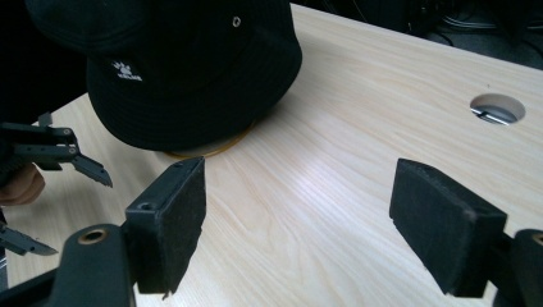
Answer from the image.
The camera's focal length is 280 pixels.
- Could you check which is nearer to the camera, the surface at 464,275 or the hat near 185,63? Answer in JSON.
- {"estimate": "surface at 464,275"}
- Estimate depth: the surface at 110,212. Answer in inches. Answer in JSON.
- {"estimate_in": 13}
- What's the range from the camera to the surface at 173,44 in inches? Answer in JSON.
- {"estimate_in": 9}
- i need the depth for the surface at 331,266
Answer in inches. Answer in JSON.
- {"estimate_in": 9}
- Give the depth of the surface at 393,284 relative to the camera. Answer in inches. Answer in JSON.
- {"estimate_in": 9}
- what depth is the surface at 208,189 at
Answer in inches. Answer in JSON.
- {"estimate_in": 13}
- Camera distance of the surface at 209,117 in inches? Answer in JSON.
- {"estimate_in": 12}
